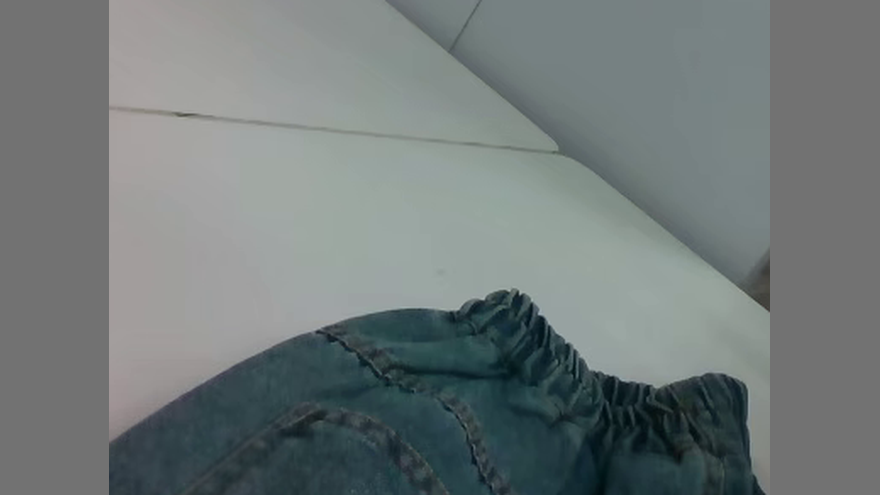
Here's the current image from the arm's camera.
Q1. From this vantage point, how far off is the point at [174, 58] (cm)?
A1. It's roughly 63.6 cm from the lens.

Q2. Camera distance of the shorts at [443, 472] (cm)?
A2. That's 36.7 cm.

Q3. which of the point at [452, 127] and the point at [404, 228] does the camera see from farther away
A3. The point at [452, 127] lies farther out.

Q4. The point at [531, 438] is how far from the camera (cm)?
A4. 42.7 cm, roughly.

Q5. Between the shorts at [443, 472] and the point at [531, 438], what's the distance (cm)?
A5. Around 7.1 cm.

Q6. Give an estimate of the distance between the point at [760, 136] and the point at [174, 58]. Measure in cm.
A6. That's roughly 50.2 cm.

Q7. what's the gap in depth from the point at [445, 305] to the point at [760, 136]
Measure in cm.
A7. Roughly 33.6 cm.

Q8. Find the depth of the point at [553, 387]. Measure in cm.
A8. I'd estimate 46.3 cm.

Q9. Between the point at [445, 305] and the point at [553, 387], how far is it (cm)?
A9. roughly 9.9 cm

